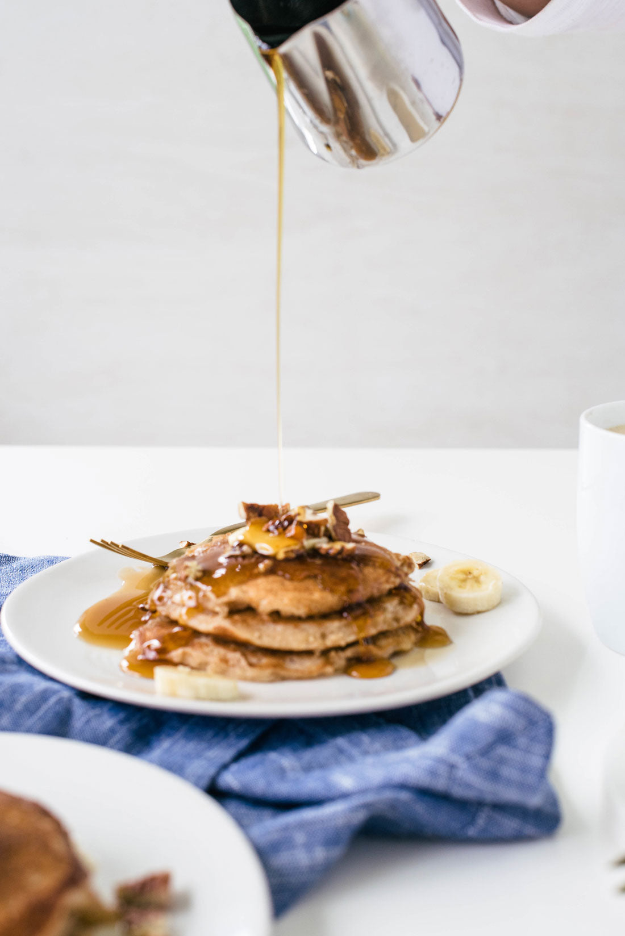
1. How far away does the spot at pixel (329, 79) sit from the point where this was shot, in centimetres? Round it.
Roughly 62 centimetres
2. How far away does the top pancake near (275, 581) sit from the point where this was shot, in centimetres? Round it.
Roughly 61 centimetres
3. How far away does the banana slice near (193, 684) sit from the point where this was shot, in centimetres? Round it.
Roughly 56 centimetres
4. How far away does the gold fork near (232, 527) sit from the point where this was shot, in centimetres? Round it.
Roughly 78 centimetres
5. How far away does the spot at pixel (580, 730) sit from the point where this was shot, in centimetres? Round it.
Roughly 57 centimetres
